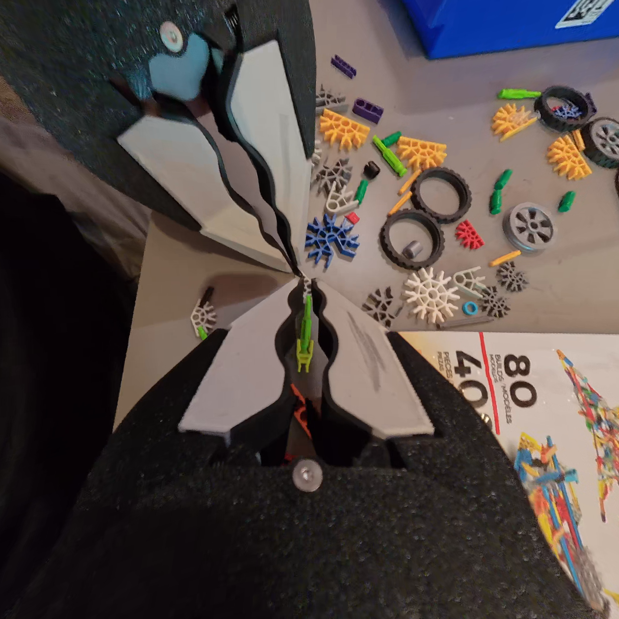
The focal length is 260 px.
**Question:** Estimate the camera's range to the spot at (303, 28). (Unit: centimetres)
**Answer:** Approximately 8.9 cm

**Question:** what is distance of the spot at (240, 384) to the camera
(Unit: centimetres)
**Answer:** Approximately 7.5 cm

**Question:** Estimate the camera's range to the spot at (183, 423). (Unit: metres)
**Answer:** Approximately 0.065 m

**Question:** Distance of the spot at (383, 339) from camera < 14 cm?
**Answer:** Yes

